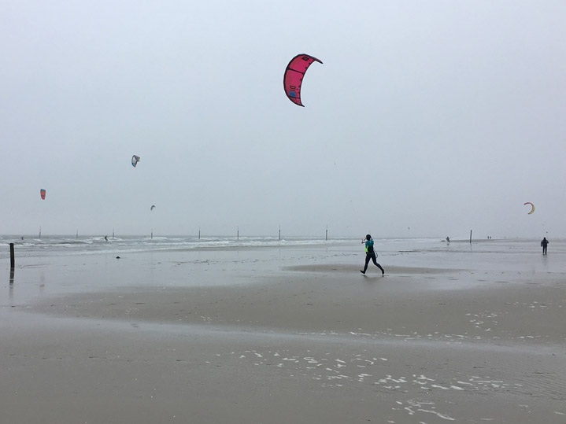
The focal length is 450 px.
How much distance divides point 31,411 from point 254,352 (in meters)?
2.73

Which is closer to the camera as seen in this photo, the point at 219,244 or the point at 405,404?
the point at 405,404

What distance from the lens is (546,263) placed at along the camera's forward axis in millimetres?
22747

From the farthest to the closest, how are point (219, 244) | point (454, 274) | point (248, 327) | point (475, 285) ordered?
point (219, 244), point (454, 274), point (475, 285), point (248, 327)

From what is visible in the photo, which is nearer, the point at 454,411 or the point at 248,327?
the point at 454,411

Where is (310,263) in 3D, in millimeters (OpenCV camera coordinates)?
(1307, 2535, 22166)

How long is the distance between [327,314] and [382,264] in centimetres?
1406

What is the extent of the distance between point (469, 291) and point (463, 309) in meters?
2.93

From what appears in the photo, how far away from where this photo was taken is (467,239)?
268ft

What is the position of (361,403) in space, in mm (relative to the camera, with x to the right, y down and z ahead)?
(689, 1694, 4060)

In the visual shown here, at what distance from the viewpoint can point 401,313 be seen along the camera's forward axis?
879cm

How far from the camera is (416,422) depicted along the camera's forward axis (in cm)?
366

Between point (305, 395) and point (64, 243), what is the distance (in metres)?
51.3

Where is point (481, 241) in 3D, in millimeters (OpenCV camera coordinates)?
(29314, 4461, 69471)

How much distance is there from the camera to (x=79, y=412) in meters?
3.70

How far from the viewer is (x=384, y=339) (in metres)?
6.67

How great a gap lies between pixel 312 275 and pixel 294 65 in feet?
23.7

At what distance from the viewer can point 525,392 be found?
4.48 m

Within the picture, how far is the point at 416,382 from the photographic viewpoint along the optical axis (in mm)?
4662

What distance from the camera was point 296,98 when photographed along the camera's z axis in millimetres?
15172

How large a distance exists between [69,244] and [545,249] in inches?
1718

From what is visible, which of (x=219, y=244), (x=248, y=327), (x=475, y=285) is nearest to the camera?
(x=248, y=327)

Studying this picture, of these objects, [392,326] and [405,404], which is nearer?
[405,404]
